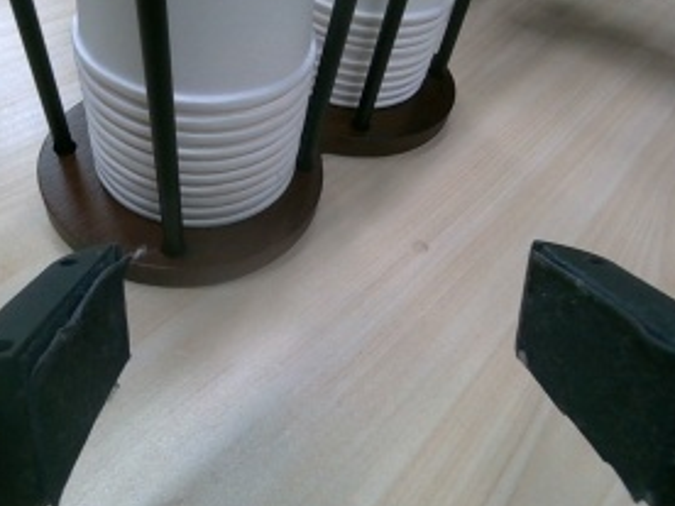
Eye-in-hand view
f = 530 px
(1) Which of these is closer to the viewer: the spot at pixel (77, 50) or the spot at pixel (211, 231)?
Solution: the spot at pixel (77, 50)
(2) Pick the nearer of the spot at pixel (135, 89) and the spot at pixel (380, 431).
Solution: the spot at pixel (135, 89)
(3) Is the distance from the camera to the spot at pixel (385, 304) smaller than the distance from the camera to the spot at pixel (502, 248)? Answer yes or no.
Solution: yes
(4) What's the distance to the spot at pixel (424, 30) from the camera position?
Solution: 8.9 inches
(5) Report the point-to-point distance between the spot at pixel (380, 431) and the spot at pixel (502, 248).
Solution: 3.8 inches
